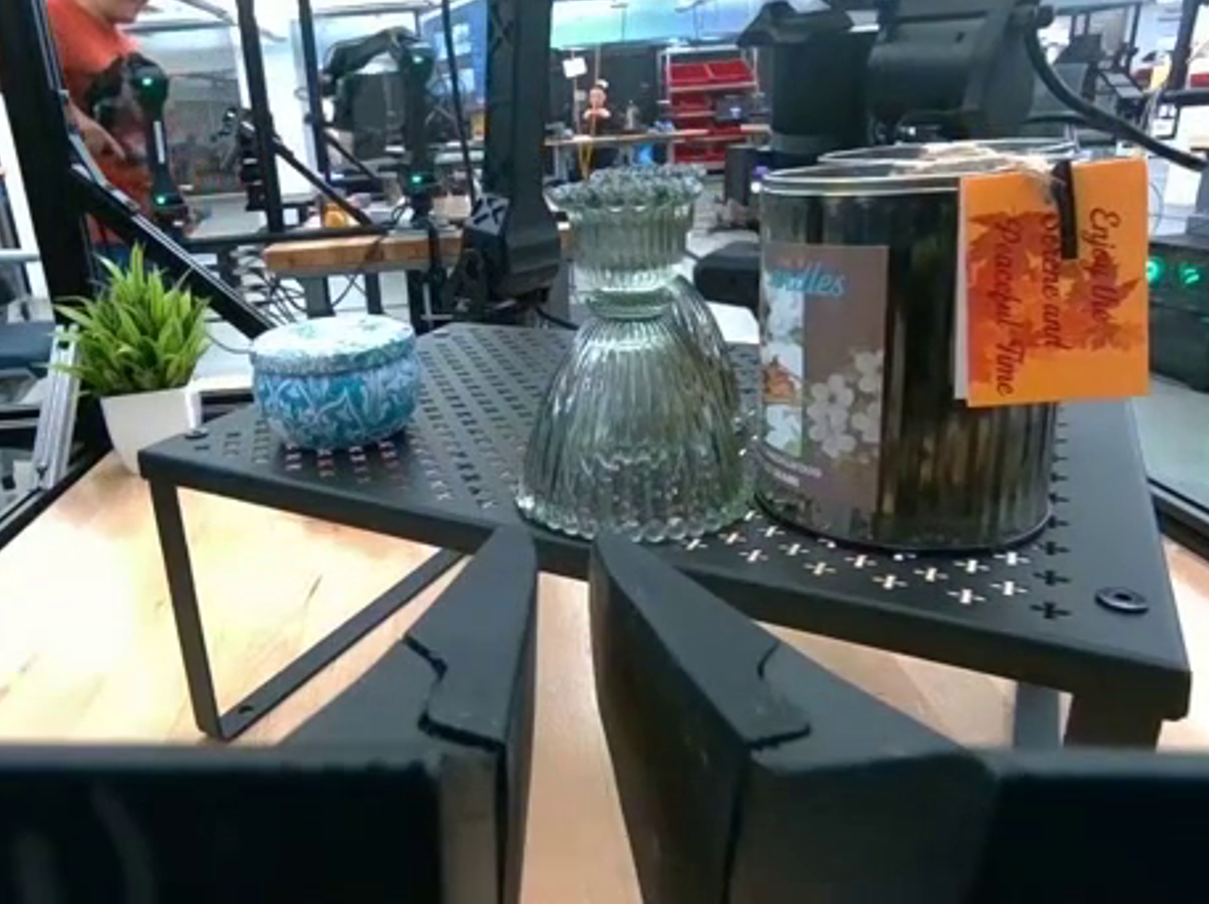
Give me a length estimate for the pale floral label at <824, 281>.
A. 12.3 centimeters B. 23.3 centimeters C. 6.4 centimeters D. 3.4 centimeters
C.
To pick up the orange tag at <1054, 326>, how wide is it across?
A. 3.7 centimeters B. 7.8 centimeters
A.
dist the orange tag at <1054, 326> to the pale floral label at <824, 281>?
A. 4.8 centimeters B. 9.8 centimeters
A.
